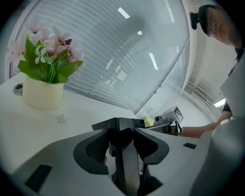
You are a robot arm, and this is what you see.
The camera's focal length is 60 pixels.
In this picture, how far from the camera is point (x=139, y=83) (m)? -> 0.476 meters
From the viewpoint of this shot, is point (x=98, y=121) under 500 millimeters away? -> yes
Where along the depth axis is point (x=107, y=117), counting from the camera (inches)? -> 11.4 inches
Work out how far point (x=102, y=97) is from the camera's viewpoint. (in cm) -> 38.2 centimeters
